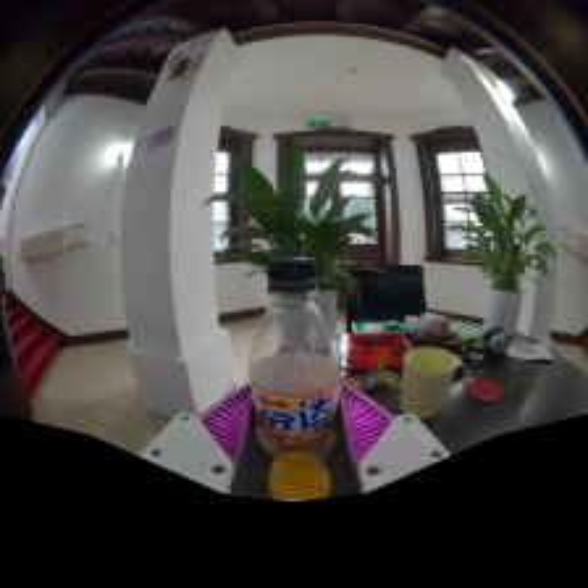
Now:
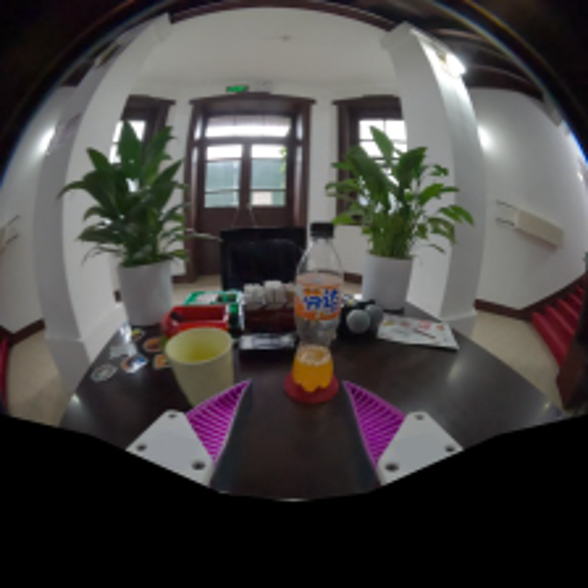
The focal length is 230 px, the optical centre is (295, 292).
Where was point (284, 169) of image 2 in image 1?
[374, 207]
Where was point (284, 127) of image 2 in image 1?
[368, 164]
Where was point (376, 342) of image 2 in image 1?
[506, 360]
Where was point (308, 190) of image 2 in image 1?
[399, 228]
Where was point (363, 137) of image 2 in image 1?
[443, 172]
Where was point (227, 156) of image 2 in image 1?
hidden
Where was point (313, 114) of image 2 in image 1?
[394, 150]
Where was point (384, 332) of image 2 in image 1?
[510, 352]
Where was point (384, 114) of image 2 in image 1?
[457, 146]
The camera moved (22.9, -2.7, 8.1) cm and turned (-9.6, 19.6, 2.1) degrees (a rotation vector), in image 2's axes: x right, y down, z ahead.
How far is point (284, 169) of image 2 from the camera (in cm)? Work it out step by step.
Match in image 1: (374, 207)
Lens distortion: too large to triangulate
Depth ≈ 336.5 cm
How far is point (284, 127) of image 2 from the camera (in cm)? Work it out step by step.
Match in image 1: (368, 164)
Lens distortion: too large to triangulate
Depth ≈ 308.8 cm
